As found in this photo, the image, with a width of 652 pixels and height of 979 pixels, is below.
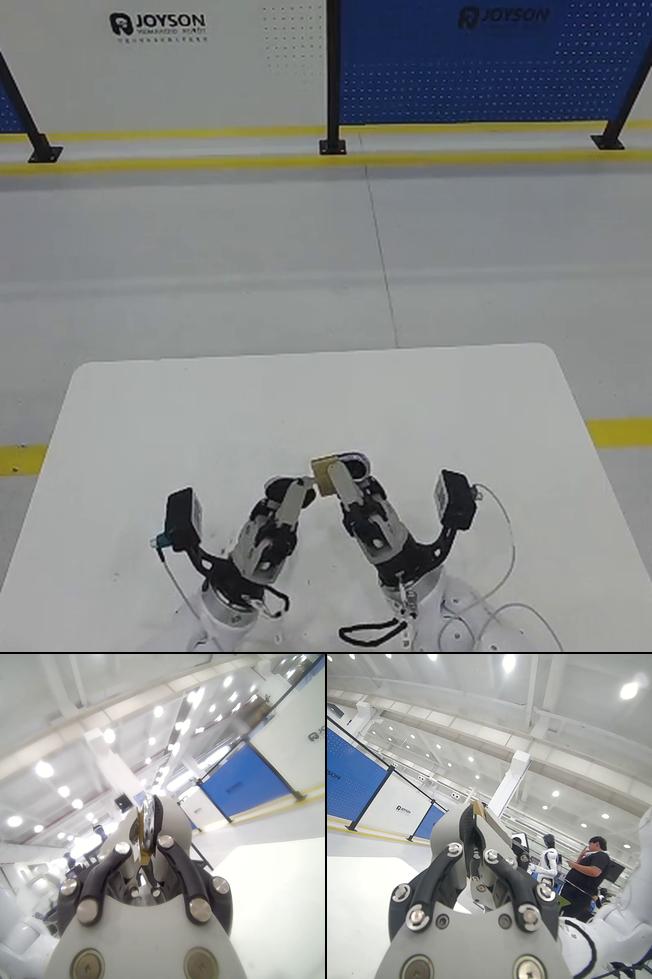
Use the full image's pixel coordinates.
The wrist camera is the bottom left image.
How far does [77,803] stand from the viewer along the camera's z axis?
474.8 centimetres

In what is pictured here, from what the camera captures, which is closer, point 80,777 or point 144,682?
point 144,682

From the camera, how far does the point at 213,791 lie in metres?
3.577

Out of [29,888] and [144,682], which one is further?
[29,888]

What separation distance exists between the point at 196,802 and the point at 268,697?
395.6cm

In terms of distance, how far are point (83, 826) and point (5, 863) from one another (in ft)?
8.916

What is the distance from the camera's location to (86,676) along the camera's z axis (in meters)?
2.353

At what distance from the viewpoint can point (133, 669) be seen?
109.27 inches

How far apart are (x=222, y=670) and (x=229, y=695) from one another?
122.1 centimetres

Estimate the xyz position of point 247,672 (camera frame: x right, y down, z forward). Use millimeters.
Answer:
(2650, -4428, 4282)

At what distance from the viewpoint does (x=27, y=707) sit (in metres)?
2.114

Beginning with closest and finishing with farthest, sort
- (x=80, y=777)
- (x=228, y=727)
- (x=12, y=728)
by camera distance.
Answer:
(x=12, y=728) → (x=80, y=777) → (x=228, y=727)

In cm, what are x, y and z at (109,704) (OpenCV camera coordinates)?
(-109.0, -233.7, 284.0)

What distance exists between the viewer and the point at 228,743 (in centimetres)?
580.1

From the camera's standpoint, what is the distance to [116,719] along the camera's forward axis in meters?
2.817

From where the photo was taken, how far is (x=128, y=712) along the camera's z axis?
2.896 metres

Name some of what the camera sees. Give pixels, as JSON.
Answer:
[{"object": "brass padlock", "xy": [142, 838]}]

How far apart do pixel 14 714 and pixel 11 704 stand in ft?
0.575
